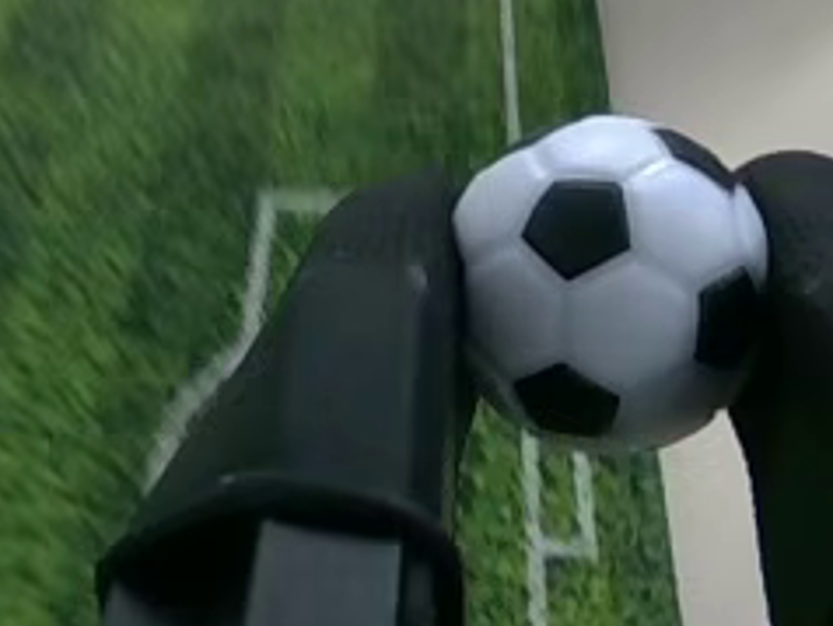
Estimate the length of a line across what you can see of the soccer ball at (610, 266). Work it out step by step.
Real size: about 2.2 cm
Endpoints: (610, 117), (610, 449)
Size in the image = 449 - 117 = 332 px
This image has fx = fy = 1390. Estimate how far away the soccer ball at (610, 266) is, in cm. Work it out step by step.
Depth = focal length * real size / size in the image = 1390 * 2.2 / 332 = 9.2 cm
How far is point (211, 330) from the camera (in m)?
0.160
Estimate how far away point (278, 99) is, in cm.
19.2
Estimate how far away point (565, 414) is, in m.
0.087
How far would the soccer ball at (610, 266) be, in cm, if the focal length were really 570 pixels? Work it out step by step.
Depth = focal length * real size / size in the image = 570 * 2.2 / 332 = 3.8 cm
